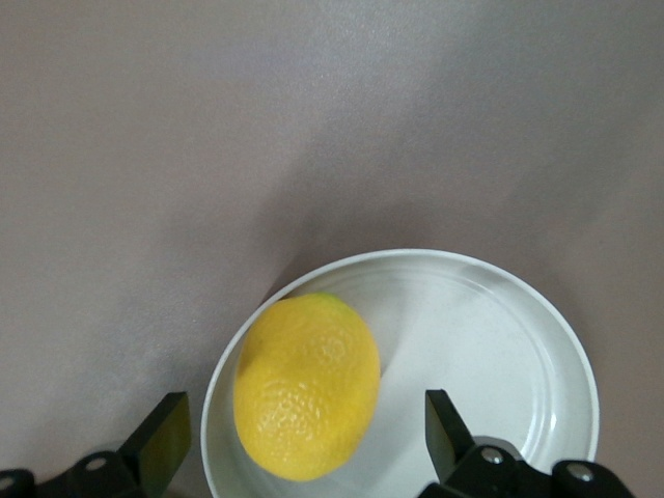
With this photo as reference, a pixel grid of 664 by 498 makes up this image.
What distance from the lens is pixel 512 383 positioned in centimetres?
22.0

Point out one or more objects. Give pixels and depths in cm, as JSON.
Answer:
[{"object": "plate", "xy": [498, 342], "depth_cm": 21.5}, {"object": "lemon", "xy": [306, 387], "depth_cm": 16.2}]

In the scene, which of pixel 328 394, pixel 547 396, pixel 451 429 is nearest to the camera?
pixel 451 429

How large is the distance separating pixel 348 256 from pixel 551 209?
0.111m

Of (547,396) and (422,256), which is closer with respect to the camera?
(422,256)

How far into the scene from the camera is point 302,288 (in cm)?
20.4

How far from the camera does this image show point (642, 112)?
0.203 metres

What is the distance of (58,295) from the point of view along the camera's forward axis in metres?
0.215

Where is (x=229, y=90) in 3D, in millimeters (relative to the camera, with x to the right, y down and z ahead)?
(-51, -78, 196)

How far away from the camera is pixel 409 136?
203 mm

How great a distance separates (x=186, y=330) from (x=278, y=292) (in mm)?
61

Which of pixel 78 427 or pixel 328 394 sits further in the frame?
pixel 78 427

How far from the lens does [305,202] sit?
0.684 ft

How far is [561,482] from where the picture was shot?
0.306 ft

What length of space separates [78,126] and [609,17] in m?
0.266

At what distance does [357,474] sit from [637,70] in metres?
0.262

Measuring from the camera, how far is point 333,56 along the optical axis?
194mm

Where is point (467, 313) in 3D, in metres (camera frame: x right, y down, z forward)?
(0.071, 0.034, 0.213)
